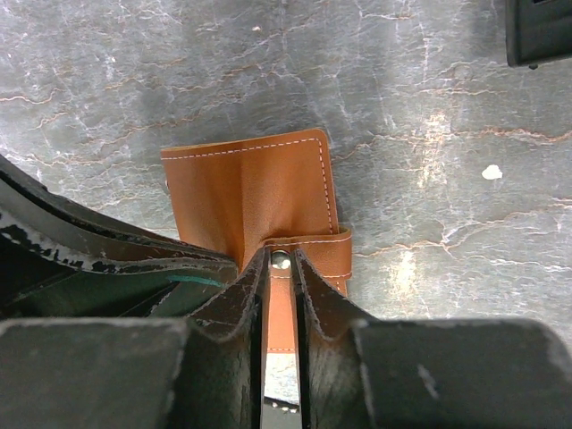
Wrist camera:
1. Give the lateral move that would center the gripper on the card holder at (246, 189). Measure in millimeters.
left by 14 millimeters
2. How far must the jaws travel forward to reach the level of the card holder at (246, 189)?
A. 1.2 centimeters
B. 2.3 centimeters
B
